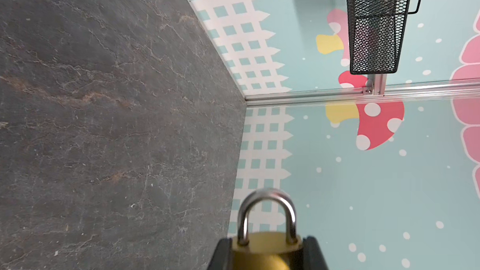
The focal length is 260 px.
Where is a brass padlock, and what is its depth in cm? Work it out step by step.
Position in the image: (267, 254)
Edges: (233, 254), (302, 254)
Apparent size = 302 - 233 = 69 px
True size ≈ 2.2 cm
Depth = focal length × true size / apparent size = 260 × 2.2 / 69 = 8.3 cm
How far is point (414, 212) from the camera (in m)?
0.661
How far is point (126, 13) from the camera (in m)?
0.411
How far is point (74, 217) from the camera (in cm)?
31.6
